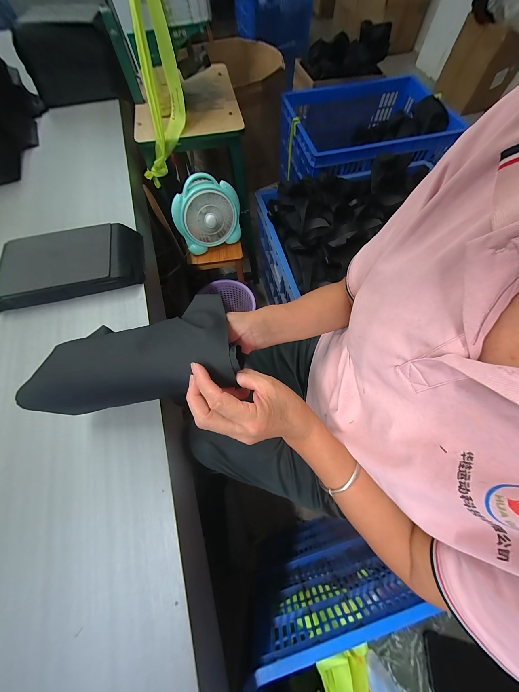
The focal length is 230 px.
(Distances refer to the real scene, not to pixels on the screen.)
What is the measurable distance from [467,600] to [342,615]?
402 mm

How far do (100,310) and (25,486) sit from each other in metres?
0.322

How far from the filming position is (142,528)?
1.087ft

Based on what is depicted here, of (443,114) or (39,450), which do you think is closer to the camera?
(39,450)

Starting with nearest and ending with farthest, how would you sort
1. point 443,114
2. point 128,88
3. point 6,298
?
point 6,298, point 128,88, point 443,114

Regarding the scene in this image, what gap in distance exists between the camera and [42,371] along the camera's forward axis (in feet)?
1.006

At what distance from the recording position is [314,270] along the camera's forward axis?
79.6cm

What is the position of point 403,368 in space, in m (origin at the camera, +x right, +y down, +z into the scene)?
(0.141, 0.022, 0.226)

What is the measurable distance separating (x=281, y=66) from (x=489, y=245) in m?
1.842

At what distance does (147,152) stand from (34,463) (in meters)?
0.862

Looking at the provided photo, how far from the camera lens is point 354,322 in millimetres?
300

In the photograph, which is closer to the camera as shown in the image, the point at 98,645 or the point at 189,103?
the point at 98,645

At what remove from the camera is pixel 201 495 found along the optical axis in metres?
0.970

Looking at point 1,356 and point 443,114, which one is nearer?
point 1,356

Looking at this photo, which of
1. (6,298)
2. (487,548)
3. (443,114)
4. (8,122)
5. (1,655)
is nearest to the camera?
(487,548)

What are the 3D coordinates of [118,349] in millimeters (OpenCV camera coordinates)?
(-177, 4, 287)

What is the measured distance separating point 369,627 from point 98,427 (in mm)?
560

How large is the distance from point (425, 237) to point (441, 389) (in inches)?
5.45

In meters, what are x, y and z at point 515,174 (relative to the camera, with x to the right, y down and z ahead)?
(0.161, -0.108, 0.144)

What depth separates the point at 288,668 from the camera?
364mm

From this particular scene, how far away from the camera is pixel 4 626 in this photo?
0.293m

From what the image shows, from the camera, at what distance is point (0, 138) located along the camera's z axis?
61.4cm

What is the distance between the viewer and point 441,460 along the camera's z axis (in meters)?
0.183
